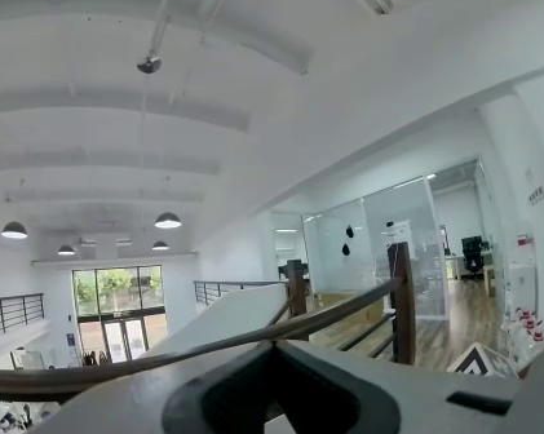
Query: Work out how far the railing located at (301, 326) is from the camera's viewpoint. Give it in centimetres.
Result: 65.6 centimetres
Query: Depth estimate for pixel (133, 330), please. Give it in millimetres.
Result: 5796 millimetres
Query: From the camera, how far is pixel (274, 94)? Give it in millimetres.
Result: 3028 millimetres
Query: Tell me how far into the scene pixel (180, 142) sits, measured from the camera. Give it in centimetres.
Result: 376.9 centimetres
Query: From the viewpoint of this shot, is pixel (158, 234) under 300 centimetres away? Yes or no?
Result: no
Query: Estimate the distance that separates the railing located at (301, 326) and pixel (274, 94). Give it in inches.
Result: 133.9 inches
